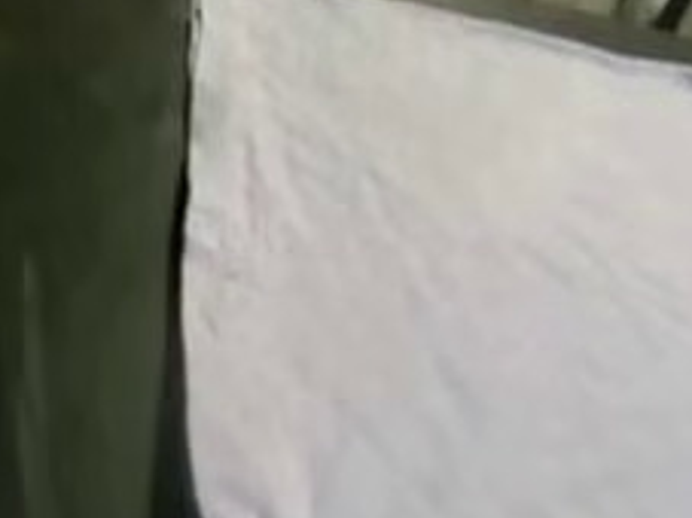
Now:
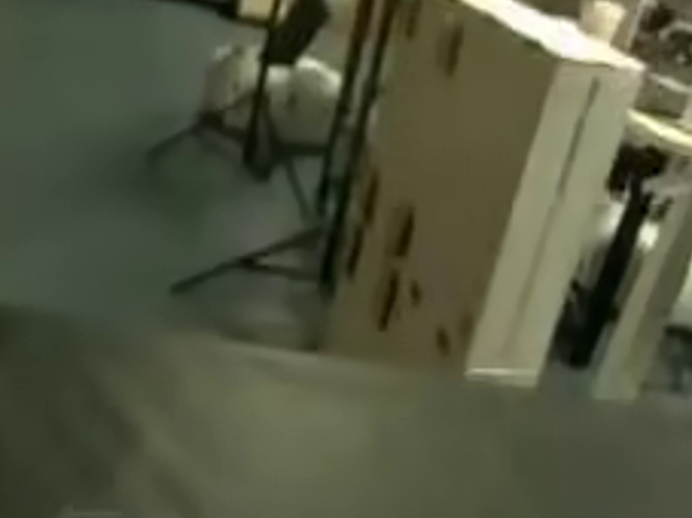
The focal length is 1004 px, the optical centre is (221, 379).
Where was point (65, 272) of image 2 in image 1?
hidden
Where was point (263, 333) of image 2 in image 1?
hidden
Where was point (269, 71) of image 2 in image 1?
out of view
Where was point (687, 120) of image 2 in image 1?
out of view
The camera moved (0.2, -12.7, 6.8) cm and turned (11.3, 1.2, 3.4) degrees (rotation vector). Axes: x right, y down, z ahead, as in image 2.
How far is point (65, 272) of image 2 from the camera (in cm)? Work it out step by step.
Match in image 1: hidden, so can't triangulate
Depth by eye ≈ 251.8 cm
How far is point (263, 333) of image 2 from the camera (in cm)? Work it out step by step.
Match in image 1: hidden, so can't triangulate
Depth by eye ≈ 240.7 cm
